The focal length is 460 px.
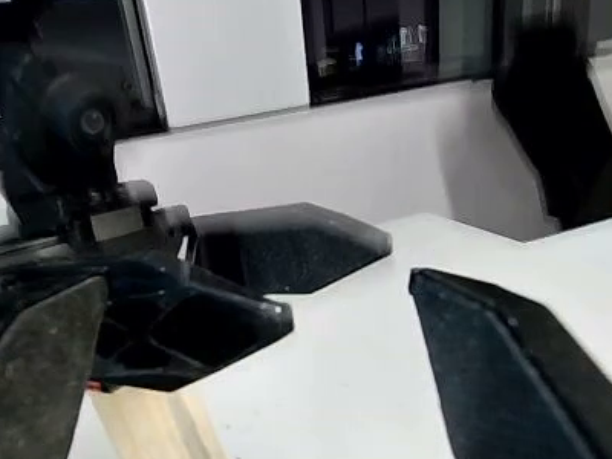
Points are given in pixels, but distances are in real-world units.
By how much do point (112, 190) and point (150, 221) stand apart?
0.060ft

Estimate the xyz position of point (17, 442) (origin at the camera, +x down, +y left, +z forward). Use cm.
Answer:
(3.1, 4.1, 6.3)

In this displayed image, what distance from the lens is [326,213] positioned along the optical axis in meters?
0.15

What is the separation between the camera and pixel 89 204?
17.2 cm

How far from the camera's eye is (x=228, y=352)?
11.2cm

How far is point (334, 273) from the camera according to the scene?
14.8 centimetres

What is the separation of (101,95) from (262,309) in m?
0.11

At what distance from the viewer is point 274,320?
11.0cm

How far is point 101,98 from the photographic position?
16.8cm

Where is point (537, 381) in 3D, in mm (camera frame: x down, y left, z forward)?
(20, -30, 61)

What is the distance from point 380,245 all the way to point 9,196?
0.14 m

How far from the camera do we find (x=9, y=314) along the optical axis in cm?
6.6

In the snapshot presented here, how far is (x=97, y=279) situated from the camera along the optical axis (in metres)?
0.09

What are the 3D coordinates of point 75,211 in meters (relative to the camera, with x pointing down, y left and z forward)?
(-0.007, 0.086, 0.169)

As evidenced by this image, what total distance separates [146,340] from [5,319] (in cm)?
5.0

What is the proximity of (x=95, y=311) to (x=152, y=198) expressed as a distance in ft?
0.34

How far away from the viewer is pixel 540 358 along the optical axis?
6.3cm
